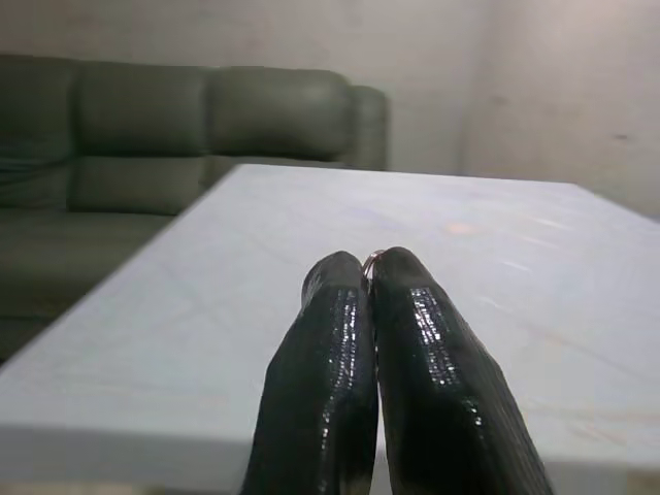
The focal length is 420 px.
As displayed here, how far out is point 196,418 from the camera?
9.37 inches

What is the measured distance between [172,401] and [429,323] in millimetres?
228

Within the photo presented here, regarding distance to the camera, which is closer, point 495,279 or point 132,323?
point 132,323

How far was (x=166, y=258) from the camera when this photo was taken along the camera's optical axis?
439 millimetres

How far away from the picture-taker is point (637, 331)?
1.163 ft

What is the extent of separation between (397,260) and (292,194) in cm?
73.3

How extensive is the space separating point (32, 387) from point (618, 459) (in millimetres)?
336

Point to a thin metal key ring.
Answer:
(373, 256)

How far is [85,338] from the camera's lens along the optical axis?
0.983 ft

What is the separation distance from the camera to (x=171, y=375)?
0.269 meters

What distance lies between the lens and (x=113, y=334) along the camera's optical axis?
1.004ft

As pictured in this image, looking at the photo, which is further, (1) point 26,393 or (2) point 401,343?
(1) point 26,393

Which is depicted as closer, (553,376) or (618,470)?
(618,470)

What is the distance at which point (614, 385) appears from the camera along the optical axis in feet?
0.937

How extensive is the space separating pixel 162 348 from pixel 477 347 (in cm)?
27.6

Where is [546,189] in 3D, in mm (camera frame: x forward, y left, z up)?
(863, -447, 112)

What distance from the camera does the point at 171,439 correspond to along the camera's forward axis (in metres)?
0.227

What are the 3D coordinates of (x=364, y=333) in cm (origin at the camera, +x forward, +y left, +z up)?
(6.8, -0.6, -1.5)
